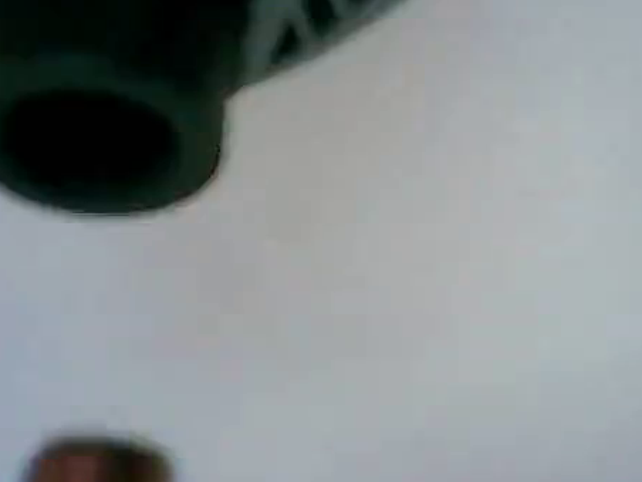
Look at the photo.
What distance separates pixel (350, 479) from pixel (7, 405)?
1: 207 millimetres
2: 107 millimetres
2
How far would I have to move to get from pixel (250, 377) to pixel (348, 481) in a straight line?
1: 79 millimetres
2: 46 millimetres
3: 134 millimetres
2
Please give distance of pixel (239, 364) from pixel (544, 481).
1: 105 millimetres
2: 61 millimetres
1
